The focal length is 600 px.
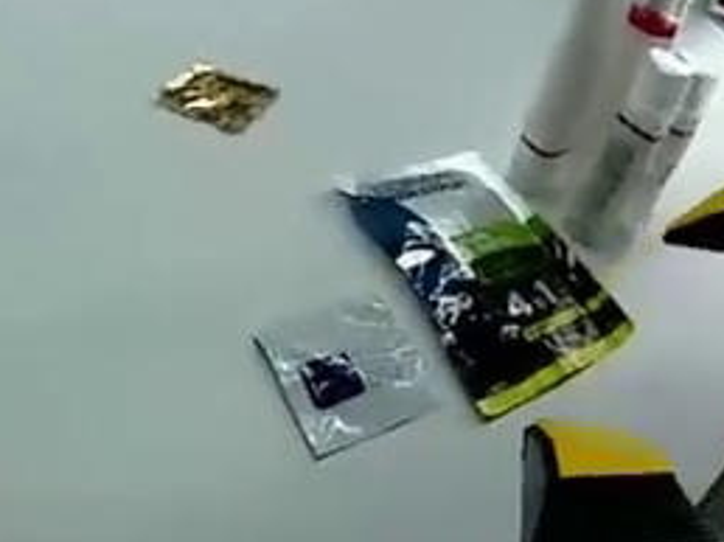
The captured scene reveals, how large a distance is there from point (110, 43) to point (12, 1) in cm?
12.7

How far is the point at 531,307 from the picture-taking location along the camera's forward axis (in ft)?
0.997

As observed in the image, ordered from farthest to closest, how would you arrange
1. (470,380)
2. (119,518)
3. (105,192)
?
(105,192)
(470,380)
(119,518)

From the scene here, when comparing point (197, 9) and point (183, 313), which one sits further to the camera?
point (197, 9)

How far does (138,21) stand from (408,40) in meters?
0.239

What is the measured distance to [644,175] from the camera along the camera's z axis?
1.047 ft

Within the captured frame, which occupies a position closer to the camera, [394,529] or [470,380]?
[394,529]

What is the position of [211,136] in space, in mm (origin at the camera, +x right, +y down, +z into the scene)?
(-90, -81, 343)

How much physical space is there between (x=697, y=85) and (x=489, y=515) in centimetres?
25.7

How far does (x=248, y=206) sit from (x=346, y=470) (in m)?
0.152

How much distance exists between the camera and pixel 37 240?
0.254 metres

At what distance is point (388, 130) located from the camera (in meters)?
0.393

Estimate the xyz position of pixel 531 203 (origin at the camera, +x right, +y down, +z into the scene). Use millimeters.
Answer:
(112, -40, 377)

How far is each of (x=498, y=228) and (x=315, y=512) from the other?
0.644 feet

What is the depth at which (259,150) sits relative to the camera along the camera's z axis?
34.4 cm

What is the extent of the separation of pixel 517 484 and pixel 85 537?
169mm

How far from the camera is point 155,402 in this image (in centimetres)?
22.0

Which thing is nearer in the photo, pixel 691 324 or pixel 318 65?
pixel 691 324

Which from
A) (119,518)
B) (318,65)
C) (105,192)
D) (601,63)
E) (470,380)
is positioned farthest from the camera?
(318,65)

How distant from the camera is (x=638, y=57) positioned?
329 millimetres

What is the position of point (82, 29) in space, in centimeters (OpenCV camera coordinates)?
(-21.5, -18.6, 39.8)

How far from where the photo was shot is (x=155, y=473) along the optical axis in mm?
201

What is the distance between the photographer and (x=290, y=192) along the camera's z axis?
0.325 meters
